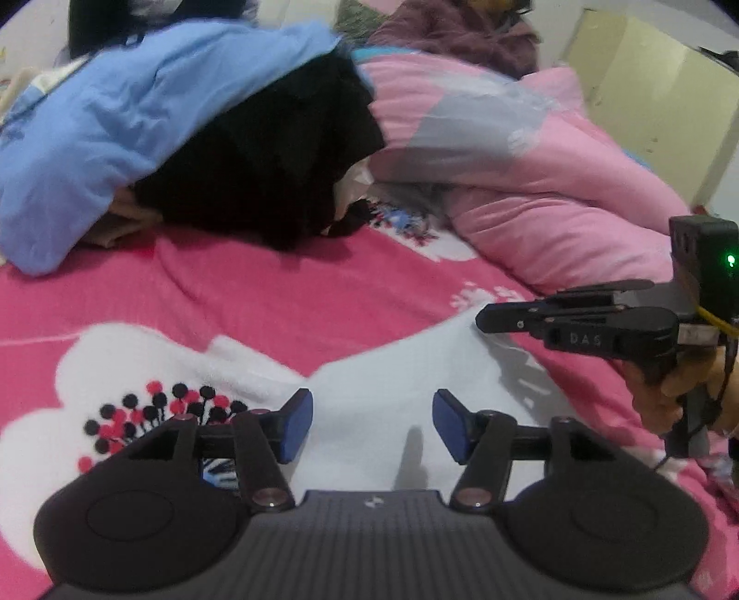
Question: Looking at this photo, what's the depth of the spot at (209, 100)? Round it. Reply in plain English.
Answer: Looks like 0.19 m.

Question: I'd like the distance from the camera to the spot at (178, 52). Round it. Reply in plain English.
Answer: The depth is 0.16 m.

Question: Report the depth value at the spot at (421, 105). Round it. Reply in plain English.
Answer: It's 0.36 m away.

